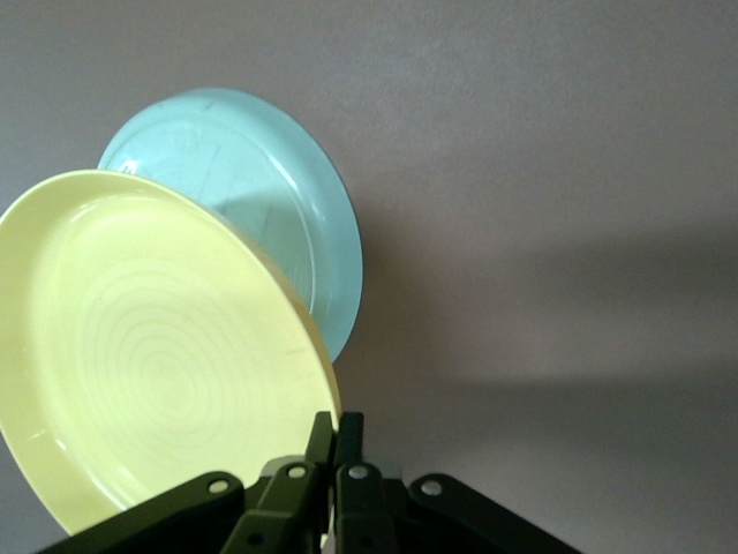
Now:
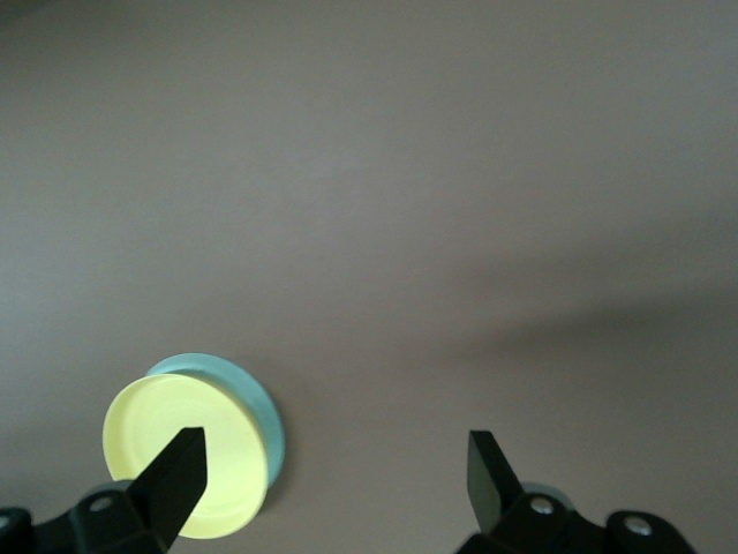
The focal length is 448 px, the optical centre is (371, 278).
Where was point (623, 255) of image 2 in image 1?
out of view
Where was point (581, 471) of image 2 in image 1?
out of view
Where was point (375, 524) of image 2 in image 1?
[533, 451]
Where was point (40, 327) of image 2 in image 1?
out of view
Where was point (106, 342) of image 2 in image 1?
[57, 80]
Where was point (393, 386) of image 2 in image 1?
[634, 119]
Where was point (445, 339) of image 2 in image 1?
out of view
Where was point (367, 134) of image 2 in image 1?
out of view
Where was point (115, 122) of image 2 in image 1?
out of view
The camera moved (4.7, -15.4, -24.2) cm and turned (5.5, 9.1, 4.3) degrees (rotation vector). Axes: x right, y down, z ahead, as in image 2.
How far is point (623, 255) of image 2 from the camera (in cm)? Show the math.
In image 1: out of view, so can't triangulate
Depth: about 36.9 cm
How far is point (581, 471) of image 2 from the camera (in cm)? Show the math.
In image 1: out of view, so can't triangulate
Depth: about 40.6 cm
